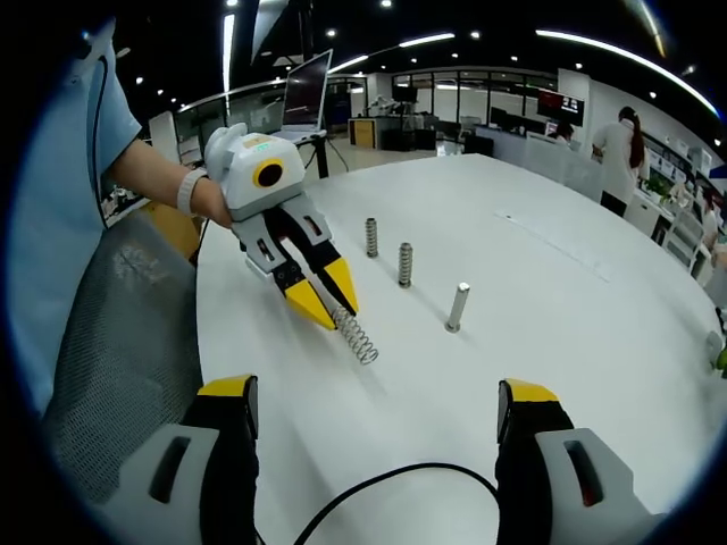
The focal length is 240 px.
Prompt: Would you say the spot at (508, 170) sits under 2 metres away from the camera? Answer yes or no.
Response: Yes.

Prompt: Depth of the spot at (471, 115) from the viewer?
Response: Roughly 4.424 metres.

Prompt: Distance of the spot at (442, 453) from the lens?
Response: Roughly 0.146 metres.

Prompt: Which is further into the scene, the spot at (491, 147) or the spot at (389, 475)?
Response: The spot at (491, 147).

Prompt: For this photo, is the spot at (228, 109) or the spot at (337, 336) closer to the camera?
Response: The spot at (337, 336).

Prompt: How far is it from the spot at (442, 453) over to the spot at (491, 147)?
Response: Roughly 4.755 metres.

